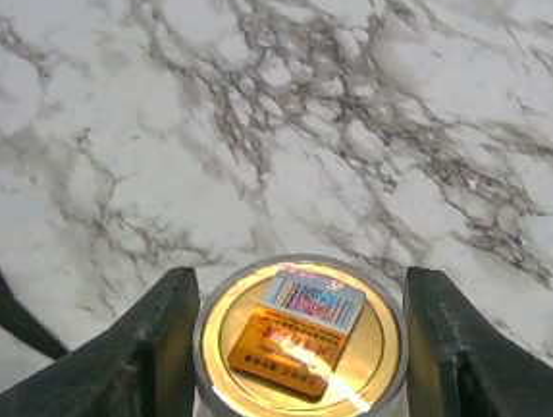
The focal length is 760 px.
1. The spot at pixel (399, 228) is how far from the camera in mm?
Approx. 502 millimetres
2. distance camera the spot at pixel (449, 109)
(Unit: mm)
Approx. 558 millimetres
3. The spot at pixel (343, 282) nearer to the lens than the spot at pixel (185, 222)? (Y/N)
Y
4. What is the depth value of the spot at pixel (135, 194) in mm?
Approx. 522 millimetres
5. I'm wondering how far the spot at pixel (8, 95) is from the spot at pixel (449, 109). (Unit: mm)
Approx. 327 millimetres
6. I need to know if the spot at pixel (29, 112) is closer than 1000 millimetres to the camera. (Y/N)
Y
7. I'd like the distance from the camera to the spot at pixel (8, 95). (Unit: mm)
Approx. 573 millimetres
